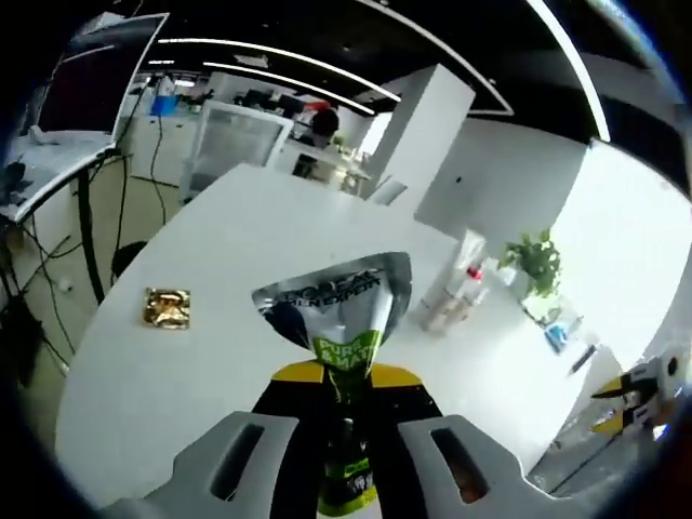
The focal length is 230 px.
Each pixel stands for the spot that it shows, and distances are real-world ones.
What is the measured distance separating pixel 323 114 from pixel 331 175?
127.6 centimetres

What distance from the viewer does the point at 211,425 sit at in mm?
129

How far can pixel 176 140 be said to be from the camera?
5.368ft

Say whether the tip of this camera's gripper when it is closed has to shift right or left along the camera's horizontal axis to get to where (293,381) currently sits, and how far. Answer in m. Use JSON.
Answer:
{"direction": "left", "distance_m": 0.023}

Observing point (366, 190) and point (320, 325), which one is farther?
point (366, 190)

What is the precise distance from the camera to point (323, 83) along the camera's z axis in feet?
15.03

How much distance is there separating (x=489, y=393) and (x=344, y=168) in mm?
2460

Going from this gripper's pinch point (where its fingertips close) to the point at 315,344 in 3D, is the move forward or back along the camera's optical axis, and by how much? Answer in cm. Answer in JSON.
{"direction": "back", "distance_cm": 1.8}

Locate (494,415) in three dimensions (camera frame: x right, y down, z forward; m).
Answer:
(0.231, 0.251, 0.247)

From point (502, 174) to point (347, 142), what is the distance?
168.23 inches

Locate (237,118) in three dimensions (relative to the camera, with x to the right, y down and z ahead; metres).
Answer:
(-0.482, -0.600, 0.759)

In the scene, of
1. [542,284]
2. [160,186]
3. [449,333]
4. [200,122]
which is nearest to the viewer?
[449,333]

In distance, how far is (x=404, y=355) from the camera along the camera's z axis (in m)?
0.31

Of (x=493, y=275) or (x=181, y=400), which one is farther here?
(x=493, y=275)

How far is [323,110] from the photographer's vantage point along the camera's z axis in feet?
12.01

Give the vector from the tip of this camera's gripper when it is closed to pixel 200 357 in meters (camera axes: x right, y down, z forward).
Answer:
(-0.148, 0.048, 0.055)

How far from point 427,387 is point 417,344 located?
0.280 ft

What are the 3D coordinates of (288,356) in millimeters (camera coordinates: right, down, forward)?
(-70, 109, 236)

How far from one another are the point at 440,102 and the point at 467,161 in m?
1.12

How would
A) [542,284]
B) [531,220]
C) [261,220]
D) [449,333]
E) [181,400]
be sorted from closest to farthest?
1. [181,400]
2. [449,333]
3. [261,220]
4. [542,284]
5. [531,220]

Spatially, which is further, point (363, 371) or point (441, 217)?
point (441, 217)

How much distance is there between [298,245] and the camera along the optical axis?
17.95 inches

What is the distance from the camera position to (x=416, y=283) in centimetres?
53.6

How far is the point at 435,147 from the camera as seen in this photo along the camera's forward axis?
2.57m

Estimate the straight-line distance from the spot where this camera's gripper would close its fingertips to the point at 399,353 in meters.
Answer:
0.22

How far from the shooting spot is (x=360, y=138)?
5.49 m

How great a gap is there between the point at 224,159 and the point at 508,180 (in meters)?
3.07
